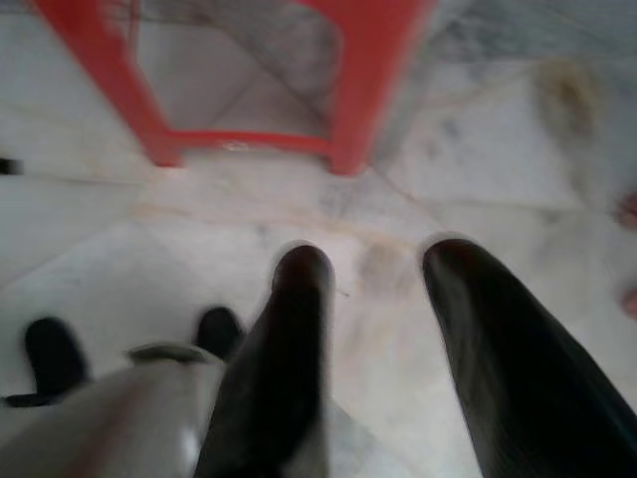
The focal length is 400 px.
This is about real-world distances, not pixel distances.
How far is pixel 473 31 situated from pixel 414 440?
0.663 meters

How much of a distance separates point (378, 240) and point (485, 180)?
0.662 feet

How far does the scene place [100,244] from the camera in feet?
1.984

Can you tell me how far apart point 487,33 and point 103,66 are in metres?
0.596

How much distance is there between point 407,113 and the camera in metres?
0.648

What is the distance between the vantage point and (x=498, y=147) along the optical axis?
0.664 m

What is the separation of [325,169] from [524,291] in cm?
56.9

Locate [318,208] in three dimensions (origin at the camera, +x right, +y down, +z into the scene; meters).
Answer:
(-0.003, -0.036, 0.633)

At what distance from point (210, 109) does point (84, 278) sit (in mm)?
317

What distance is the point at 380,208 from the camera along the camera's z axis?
2.105 ft

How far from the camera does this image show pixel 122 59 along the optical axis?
312mm

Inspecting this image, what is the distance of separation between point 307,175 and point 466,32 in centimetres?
35.2

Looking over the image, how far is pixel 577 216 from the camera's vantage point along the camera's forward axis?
0.677m

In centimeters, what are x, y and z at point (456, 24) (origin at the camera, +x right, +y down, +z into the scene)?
(22.0, -33.6, 66.0)

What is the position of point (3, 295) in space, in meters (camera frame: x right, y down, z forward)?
(-0.465, 0.094, 0.590)

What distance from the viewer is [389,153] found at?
644 millimetres

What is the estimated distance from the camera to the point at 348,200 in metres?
0.637

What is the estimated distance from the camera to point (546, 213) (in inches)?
26.40
